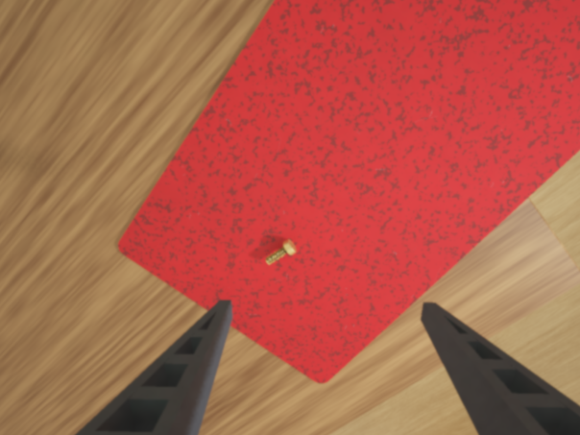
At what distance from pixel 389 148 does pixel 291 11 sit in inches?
4.05

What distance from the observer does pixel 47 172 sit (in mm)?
211

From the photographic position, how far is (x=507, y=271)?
0.214 m

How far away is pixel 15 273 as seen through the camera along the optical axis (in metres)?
0.238

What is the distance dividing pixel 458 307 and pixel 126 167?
0.273 metres

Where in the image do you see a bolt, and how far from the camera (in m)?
[281,252], 0.208 m

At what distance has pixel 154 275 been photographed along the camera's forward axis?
23.0 cm

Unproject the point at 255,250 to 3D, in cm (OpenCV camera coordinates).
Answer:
(-2.5, 2.4, 21.8)

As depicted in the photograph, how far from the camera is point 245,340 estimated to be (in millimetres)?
246

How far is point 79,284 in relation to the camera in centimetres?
23.8

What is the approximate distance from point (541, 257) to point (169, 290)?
28.7 cm

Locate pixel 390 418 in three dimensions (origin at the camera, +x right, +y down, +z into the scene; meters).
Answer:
(0.504, 1.000, 1.433)

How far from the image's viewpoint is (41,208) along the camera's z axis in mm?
220

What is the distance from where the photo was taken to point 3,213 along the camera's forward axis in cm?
22.3
